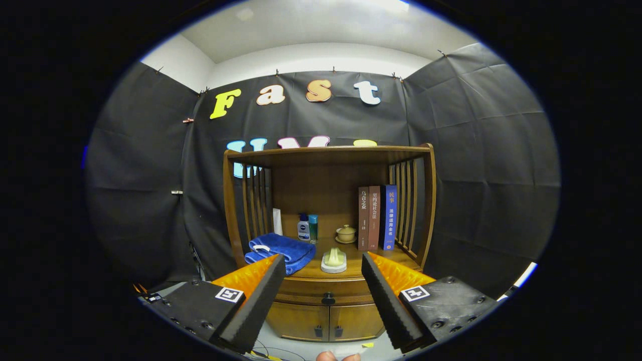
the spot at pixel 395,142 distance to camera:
108.2 cm
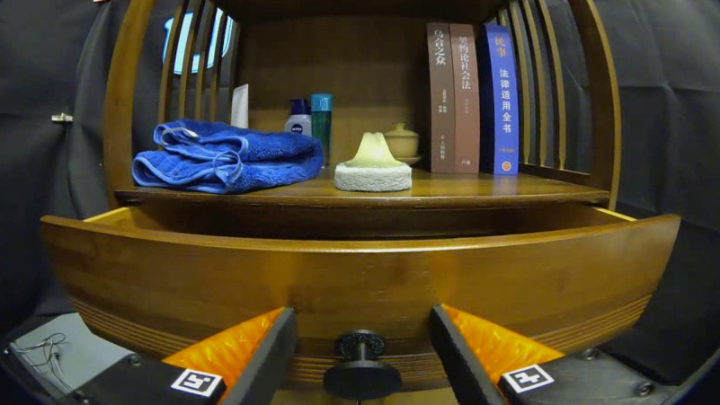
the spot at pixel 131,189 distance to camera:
23.7 cm
